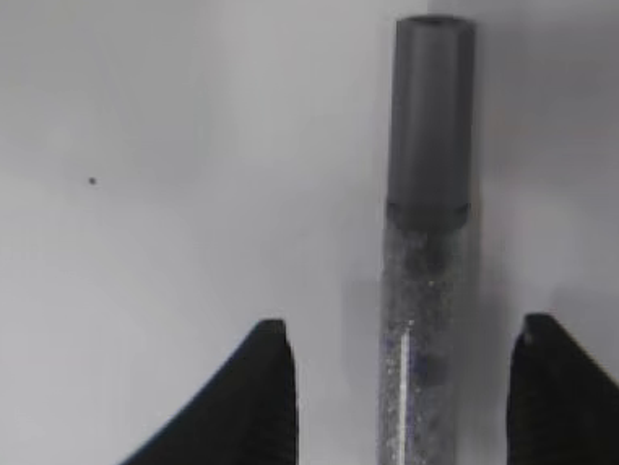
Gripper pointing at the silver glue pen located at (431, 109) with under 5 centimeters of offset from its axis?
Yes
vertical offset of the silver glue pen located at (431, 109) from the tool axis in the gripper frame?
It's 1.3 inches up.
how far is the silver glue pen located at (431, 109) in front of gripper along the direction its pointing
About 0.4 inches, forward only.
